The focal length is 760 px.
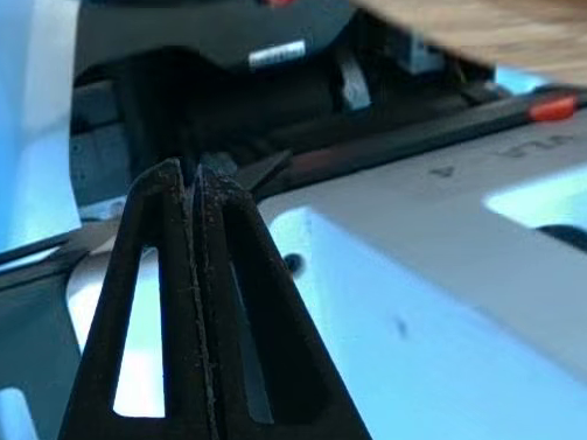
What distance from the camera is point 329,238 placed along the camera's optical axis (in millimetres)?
285

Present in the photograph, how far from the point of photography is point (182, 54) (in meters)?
0.516

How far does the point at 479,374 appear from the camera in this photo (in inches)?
8.81

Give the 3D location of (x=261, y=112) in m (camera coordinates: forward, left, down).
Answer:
(0.535, 0.024, -0.075)

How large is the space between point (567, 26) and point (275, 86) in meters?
0.363

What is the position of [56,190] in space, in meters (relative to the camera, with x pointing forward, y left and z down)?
(0.520, 0.167, -0.021)

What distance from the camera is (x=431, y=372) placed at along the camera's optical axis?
0.244 m

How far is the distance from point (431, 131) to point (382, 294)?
0.358ft

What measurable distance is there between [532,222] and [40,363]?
0.638 ft

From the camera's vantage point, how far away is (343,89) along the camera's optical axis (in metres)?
0.553

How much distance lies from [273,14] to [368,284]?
0.297 m

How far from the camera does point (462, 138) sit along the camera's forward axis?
344mm

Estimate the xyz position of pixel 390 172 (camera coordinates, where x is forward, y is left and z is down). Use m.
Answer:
(0.321, -0.037, -0.020)

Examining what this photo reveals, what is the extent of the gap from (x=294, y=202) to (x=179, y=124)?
269 millimetres

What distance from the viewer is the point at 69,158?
0.544 metres

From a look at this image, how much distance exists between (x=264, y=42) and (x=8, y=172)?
197 mm

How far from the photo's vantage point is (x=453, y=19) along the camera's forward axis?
0.175 m

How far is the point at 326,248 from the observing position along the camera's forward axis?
28.7 cm
